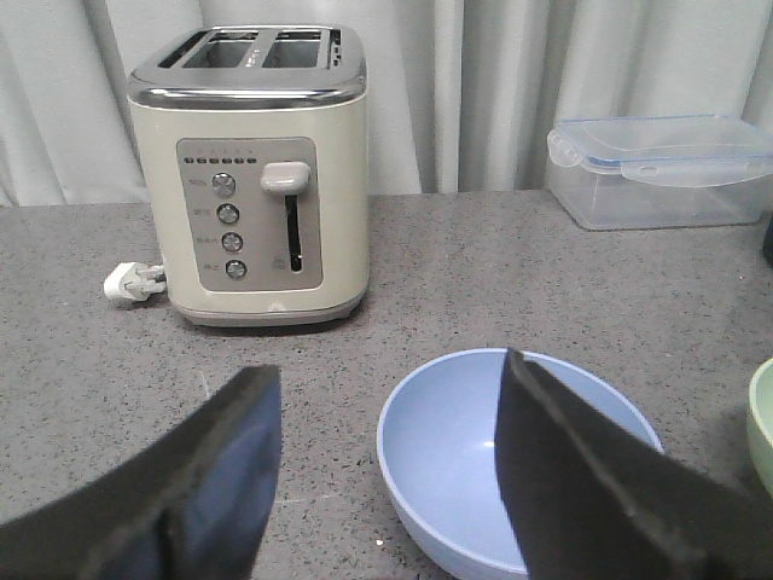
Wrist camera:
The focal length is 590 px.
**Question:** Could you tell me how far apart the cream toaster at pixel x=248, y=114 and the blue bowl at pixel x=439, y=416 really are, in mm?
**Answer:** 206

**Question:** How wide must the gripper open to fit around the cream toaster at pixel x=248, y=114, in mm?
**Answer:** 140

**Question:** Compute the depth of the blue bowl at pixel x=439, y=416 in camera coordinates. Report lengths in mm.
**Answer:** 334

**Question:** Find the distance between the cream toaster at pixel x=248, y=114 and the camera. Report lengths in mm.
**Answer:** 348

